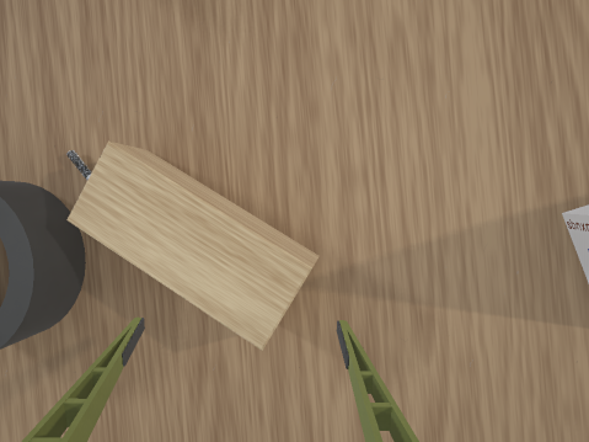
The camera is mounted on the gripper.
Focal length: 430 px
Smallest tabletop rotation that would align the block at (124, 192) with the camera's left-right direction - 31 degrees
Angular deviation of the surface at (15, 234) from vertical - 90 degrees
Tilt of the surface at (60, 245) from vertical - 0 degrees
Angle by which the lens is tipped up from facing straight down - 8 degrees
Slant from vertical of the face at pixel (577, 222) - 0 degrees
